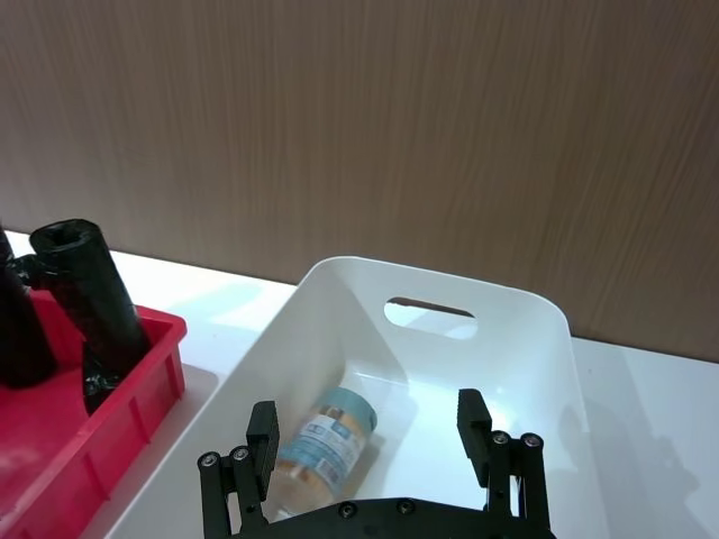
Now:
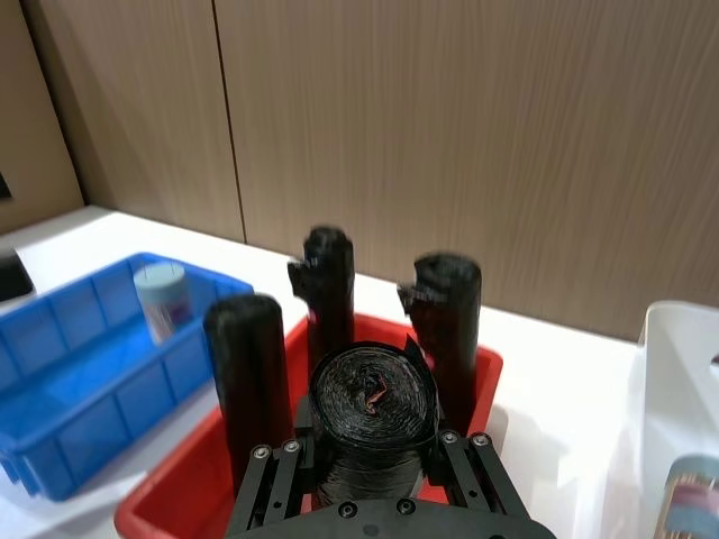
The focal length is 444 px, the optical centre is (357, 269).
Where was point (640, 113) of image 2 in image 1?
[328, 75]
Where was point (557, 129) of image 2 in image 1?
[263, 91]
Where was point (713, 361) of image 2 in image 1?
[388, 303]
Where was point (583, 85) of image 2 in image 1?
[275, 46]
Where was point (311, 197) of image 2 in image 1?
[50, 167]
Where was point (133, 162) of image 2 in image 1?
out of view
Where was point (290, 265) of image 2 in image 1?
out of view
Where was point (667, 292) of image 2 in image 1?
[385, 246]
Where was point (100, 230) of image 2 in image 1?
out of view
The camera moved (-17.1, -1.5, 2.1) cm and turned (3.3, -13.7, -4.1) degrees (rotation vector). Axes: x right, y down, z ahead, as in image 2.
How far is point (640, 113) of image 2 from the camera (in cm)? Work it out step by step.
Match in image 1: (328, 75)
Lens distortion: small
With the camera's turn undone = (328, 75) rotated by (-3.3, 13.7, 4.1) degrees = (447, 104)
Parallax in x = 447 - 640 = -193 px
Pixels from centre = 447 - 357 = 90 px
Depth = (focal length * move right - pixels from centre * move ahead) / parallax = (444 * (-17.1) - 90 * 2.1) / (-193) = (-7592.4 - 189) / (-193) = -7781.4 / (-193) = 40.3 cm
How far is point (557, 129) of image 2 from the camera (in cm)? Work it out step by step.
Match in image 1: (263, 91)
Lens distortion: small
With the camera's turn undone = (263, 91) rotated by (-3.3, 13.7, 4.1) degrees = (383, 121)
Parallax in x = 383 - 557 = -174 px
Pixels from centre = 383 - 357 = 26 px
Depth = (focal length * move right - pixels from centre * move ahead) / parallax = (444 * (-17.1) - 26 * 2.1) / (-174) = (-7592.4 - 54.6) / (-174) = -7647 / (-174) = 43.9 cm
